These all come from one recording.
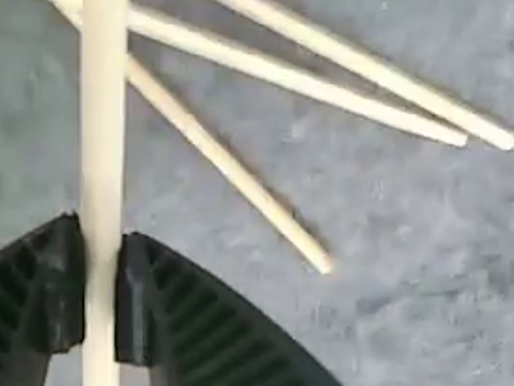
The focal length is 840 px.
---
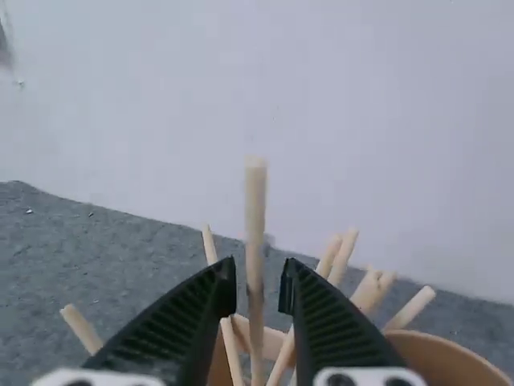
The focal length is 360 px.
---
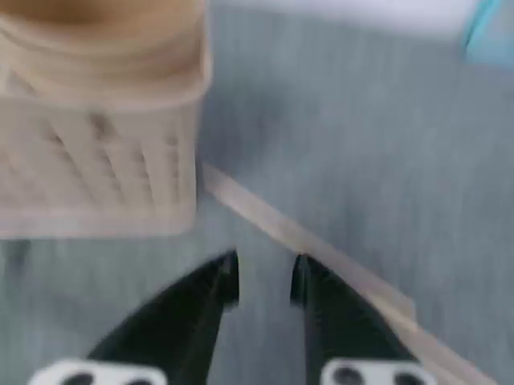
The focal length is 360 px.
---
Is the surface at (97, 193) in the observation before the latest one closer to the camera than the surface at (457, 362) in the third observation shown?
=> No
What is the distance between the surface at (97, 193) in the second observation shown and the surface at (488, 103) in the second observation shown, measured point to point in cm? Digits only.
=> 52.4
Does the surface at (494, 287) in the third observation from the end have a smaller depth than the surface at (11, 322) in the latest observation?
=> No
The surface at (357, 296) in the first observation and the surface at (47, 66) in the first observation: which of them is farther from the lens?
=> surface at (357, 296) in the first observation
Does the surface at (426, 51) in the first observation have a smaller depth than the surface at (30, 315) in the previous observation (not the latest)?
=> Yes
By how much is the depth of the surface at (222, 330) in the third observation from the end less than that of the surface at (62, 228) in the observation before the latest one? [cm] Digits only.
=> 41.0
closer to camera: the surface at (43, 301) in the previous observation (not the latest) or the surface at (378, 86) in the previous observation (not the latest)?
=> surface at (378, 86) in the previous observation (not the latest)
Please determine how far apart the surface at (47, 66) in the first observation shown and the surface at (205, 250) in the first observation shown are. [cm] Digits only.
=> 7.7
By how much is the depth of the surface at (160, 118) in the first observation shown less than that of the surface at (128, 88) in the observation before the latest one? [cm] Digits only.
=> 18.8
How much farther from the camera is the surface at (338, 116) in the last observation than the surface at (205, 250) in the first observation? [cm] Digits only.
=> 5.6
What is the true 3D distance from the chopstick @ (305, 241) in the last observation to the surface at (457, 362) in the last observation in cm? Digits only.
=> 13.9
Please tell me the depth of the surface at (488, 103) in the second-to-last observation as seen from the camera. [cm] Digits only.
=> 31.3
